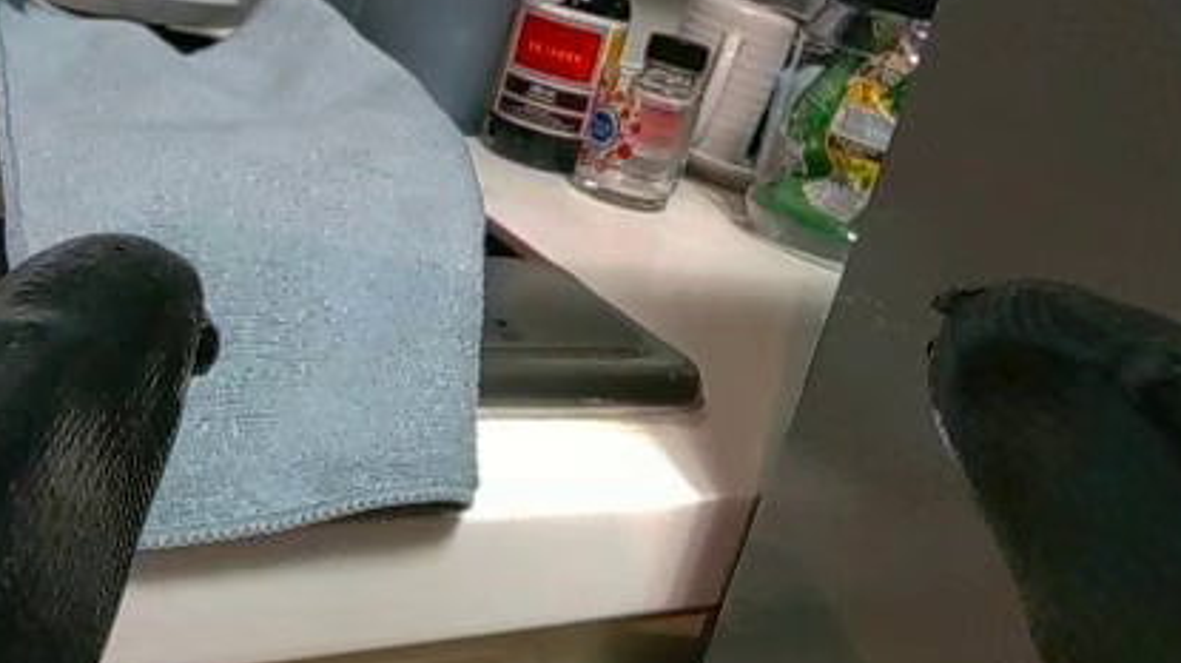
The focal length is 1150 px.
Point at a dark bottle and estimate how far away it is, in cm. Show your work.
Location: (562, 46)
Endpoints: (514, 33), (609, 64)
Apparent size = √((609 - 514)² + (64 - 33)²) = 100 px
Real size ≈ 5.7 cm
Distance from the camera = focal length · real size / apparent size = 1150 · 5.7 / 100 = 65.5 cm
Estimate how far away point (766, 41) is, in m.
0.77
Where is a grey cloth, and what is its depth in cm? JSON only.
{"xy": [277, 155], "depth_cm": 32.3}
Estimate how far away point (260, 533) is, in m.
0.23
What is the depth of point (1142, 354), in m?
0.08
